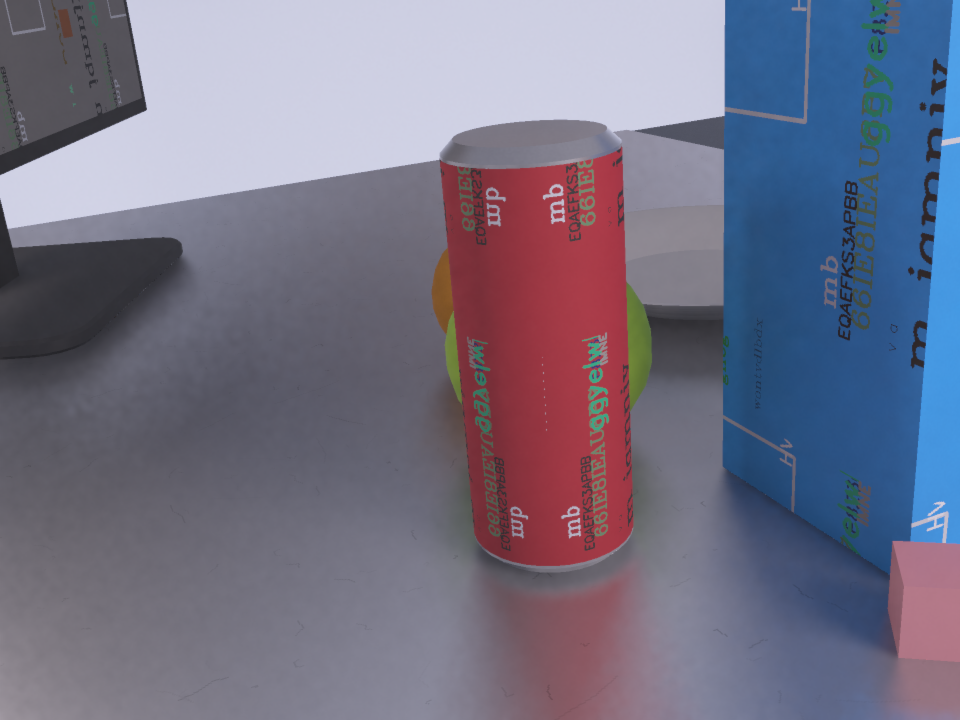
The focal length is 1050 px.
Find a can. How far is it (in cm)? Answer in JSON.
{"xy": [542, 338], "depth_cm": 29.9}
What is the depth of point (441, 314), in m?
0.487
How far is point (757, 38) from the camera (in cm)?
31.8
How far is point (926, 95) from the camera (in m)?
0.264
